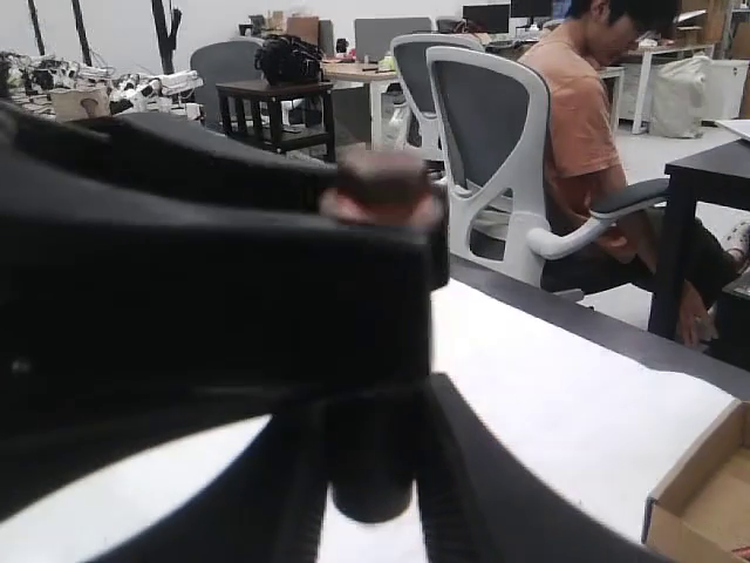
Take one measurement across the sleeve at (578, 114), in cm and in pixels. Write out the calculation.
True size: about 21.3 cm
Opposite edges: (572, 81), (589, 172)
Apparent size = sqrt((589 - 572)^2 + (172 - 81)^2) = 93 px
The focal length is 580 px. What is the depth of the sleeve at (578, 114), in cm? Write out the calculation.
Depth = focal length * true size / apparent size = 580 * 21.3 / 93 = 132.8 cm
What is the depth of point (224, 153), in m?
0.120
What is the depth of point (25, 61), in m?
3.257
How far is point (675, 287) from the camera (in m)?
1.372
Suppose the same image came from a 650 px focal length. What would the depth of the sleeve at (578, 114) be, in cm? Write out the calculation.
Depth = focal length * true size / apparent size = 650 * 21.3 / 93 = 148.9 cm
